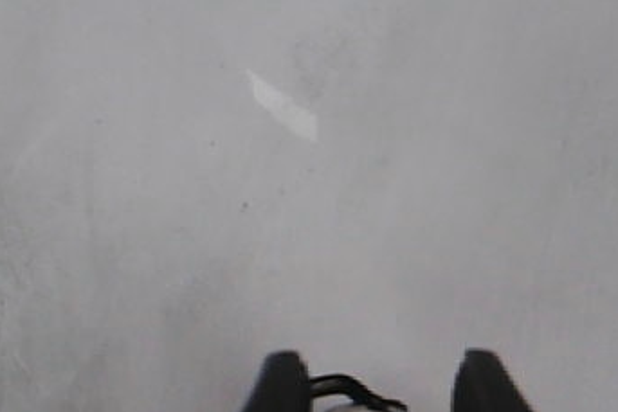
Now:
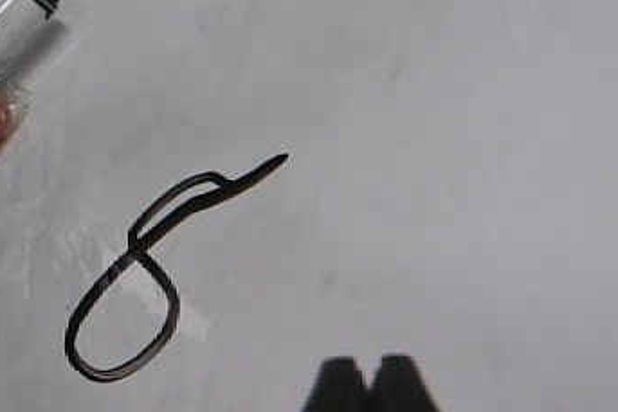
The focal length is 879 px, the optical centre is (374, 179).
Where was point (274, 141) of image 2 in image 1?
[477, 319]
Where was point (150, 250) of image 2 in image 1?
out of view
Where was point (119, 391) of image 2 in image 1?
out of view
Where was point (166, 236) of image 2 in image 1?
out of view
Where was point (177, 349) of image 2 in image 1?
out of view
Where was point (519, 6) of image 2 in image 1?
out of view
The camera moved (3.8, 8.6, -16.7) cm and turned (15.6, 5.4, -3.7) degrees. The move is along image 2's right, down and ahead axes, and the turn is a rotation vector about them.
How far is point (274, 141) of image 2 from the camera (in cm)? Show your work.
Match in image 1: (477, 319)
Lens distortion: small
With the camera's turn undone = (477, 319) rotated by (-15.6, -5.4, 3.7) degrees = (380, 585)
Shift in y = 585 − 141 = 444 px
Pixels from centre = 585 − 179 = 406 px
Depth = (focal length × move down − pixels from centre × move ahead) ÷ shift = (879 × 8.6 − 406 × (-16.7)) ÷ 444 = (7559.4 − (-6780.2)) ÷ 444 = 14339.6 ÷ 444 = 32.3 cm
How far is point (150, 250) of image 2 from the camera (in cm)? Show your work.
Match in image 1: out of view, so can't triangulate
Depth ≈ 32.2 cm
